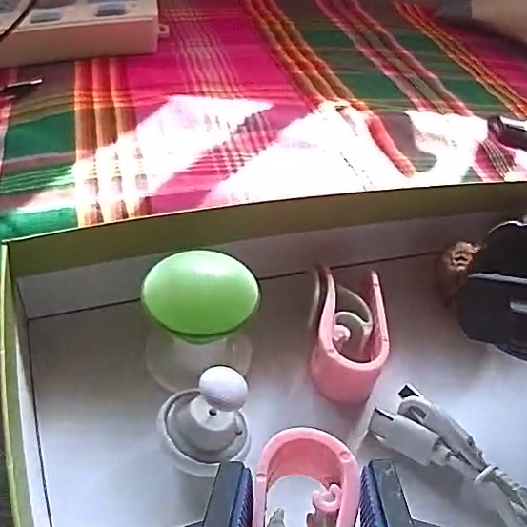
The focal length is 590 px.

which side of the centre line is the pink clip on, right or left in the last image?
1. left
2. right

2

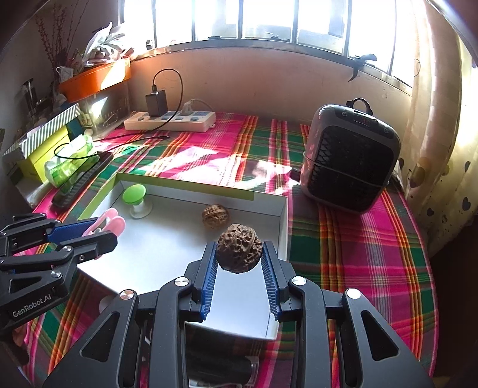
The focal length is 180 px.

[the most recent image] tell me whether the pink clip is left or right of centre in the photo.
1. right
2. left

2

